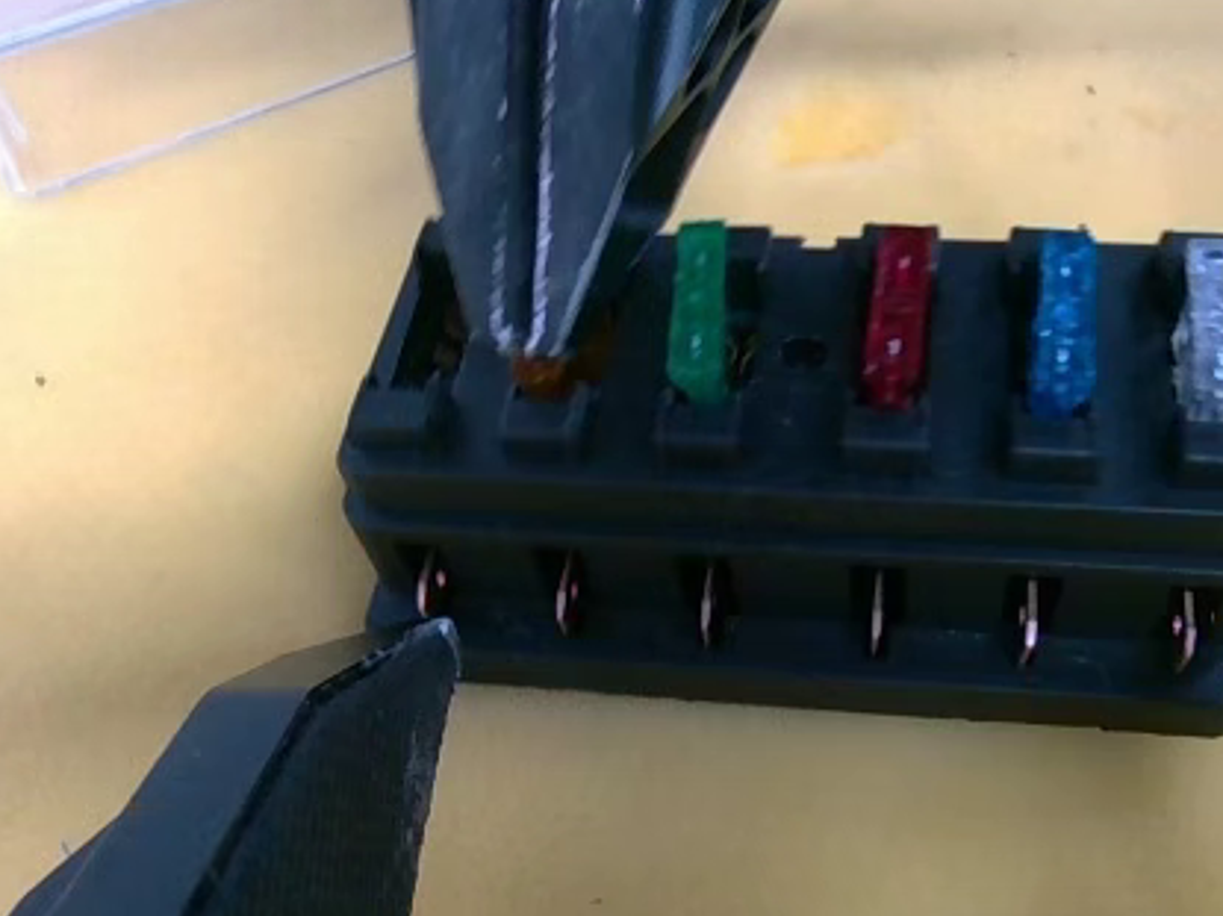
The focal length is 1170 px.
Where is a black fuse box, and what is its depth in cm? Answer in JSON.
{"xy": [797, 540], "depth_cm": 11.3}
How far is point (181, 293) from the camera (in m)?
0.159
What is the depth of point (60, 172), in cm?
17.3
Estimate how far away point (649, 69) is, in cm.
9.1
